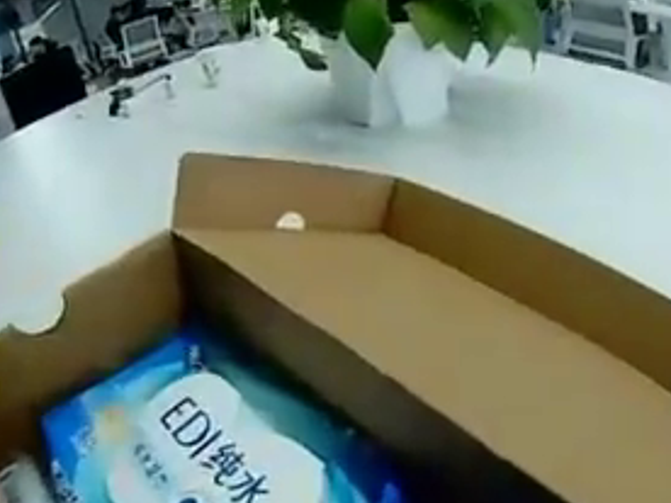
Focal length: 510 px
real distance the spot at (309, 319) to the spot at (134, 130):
31 inches
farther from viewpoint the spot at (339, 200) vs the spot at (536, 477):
The spot at (339, 200)
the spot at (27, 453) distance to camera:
8 inches
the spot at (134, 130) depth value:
33 inches
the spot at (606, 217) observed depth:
15 inches
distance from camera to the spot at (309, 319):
7 inches
